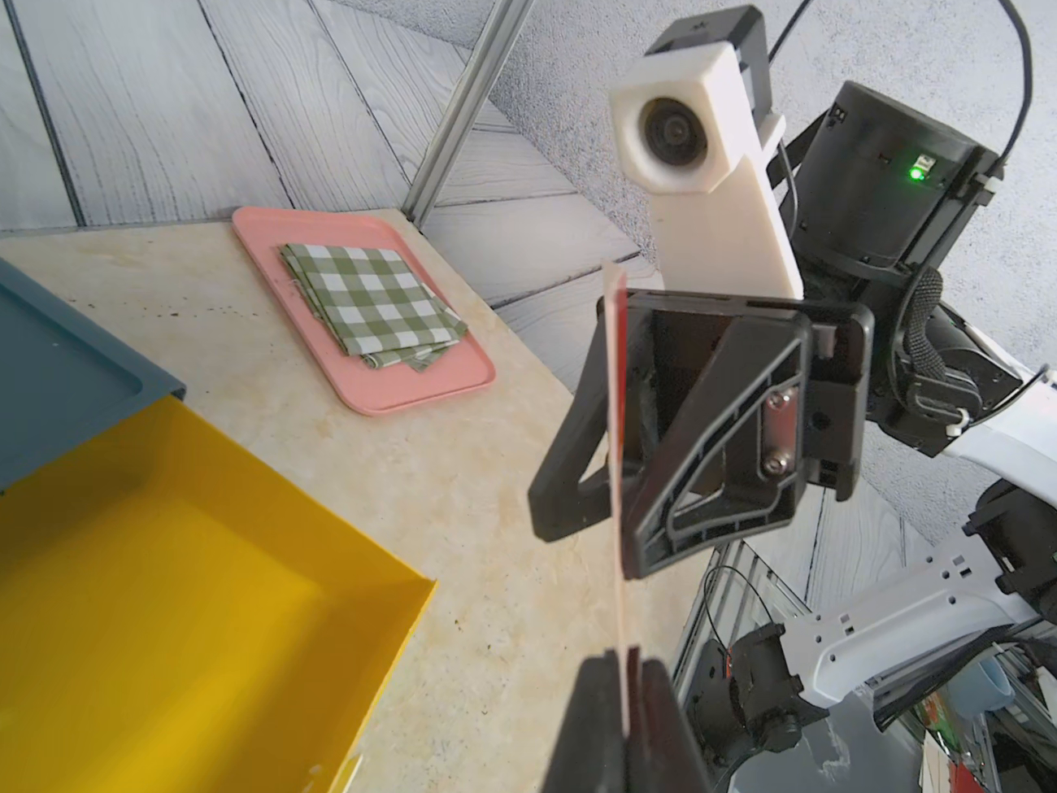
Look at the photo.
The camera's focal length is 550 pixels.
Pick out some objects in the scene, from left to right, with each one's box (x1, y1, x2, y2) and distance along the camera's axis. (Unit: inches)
pink tray: [232, 207, 496, 416]; 28.3 in
green checkered cloth: [280, 243, 467, 371]; 26.4 in

